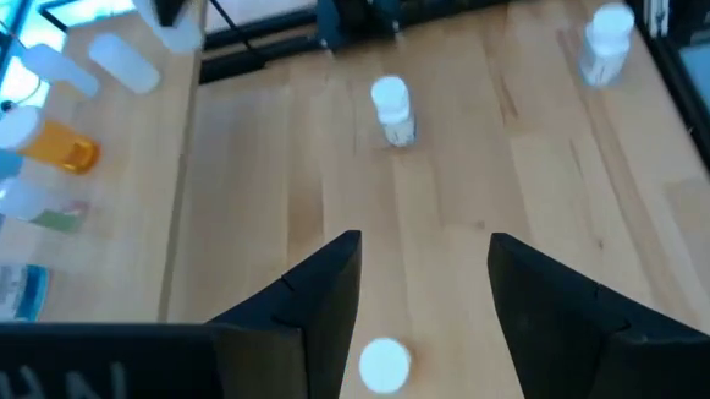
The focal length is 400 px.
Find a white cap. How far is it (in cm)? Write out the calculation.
Pixel: (385, 357)
Edges: (359, 365), (409, 365)
Size in the image = 409 - 359 = 50 px
Physical size ≈ 4.4 cm
Distance from the camera = focal length × physical size / size in the image = 400 × 4.4 / 50 = 35.2 cm
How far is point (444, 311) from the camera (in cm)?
41.4
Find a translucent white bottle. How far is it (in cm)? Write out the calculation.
Pixel: (111, 52)
Edges: (113, 76), (135, 50)
Size in the image = √((135 - 113)² + (76 - 50)²) = 34 px
Physical size ≈ 3.4 cm
Distance from the camera = focal length × physical size / size in the image = 400 × 3.4 / 34 = 40.0 cm
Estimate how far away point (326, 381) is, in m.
0.073
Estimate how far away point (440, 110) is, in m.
0.511
